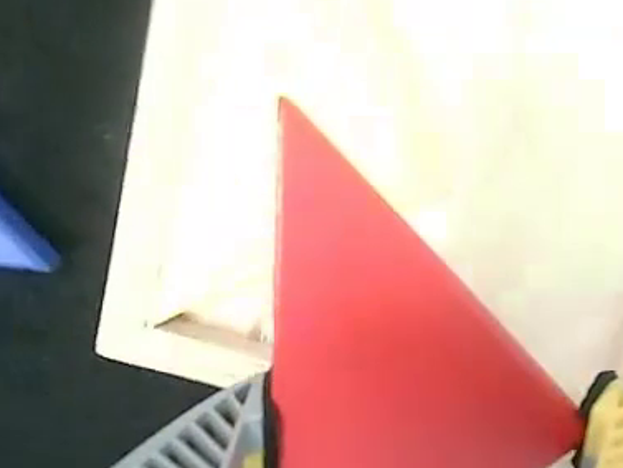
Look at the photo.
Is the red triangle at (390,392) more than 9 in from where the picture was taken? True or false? false
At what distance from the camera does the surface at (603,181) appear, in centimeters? 15.3 cm
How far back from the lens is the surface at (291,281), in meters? 0.113 m
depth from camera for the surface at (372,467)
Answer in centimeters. 12.3 cm
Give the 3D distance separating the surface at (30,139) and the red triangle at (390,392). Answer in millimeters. 89 mm
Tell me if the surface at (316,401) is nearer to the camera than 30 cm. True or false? true
